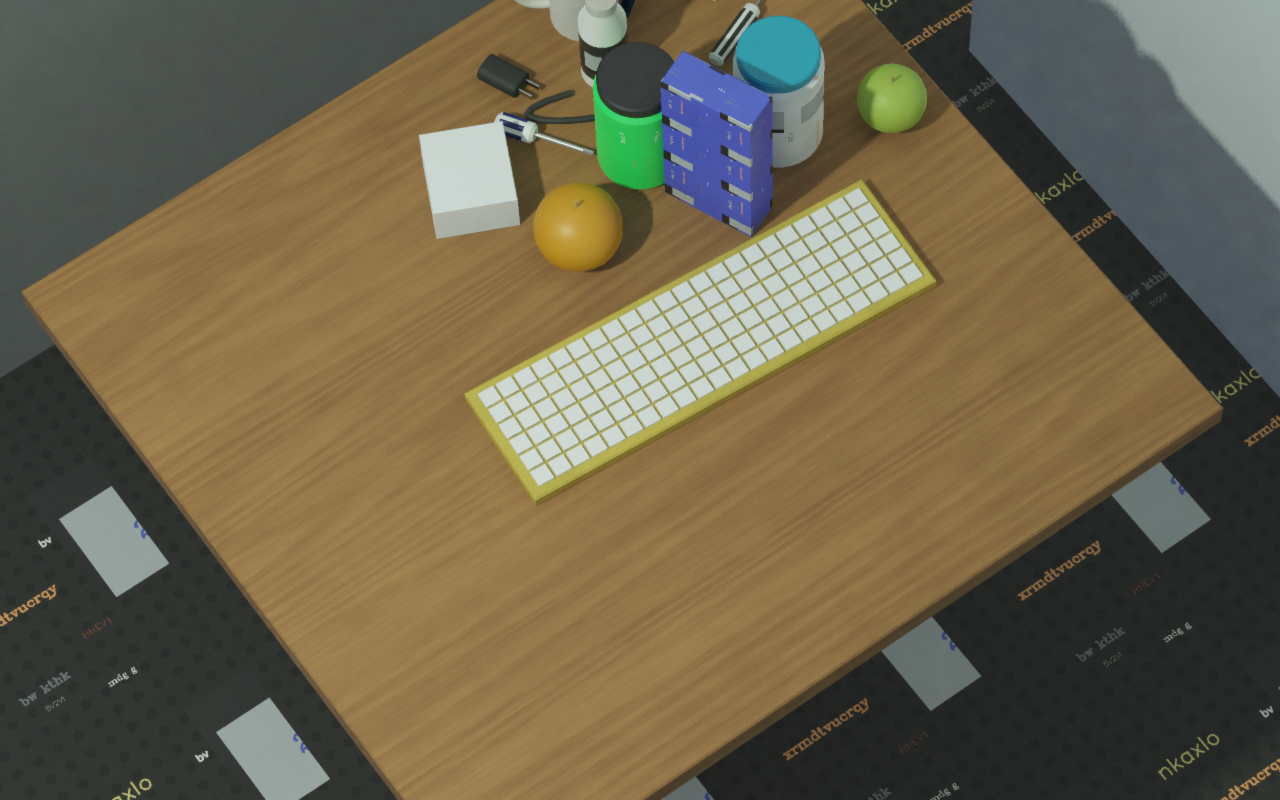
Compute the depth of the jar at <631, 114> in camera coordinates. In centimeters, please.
Roughly 418 cm
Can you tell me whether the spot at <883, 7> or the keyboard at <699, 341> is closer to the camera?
The keyboard at <699, 341>
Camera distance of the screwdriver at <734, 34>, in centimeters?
Roughly 436 cm
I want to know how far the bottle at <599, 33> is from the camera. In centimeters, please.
Roughly 427 cm
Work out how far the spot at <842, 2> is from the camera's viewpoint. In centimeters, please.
Roughly 439 cm
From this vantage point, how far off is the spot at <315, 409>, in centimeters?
Roughly 420 cm
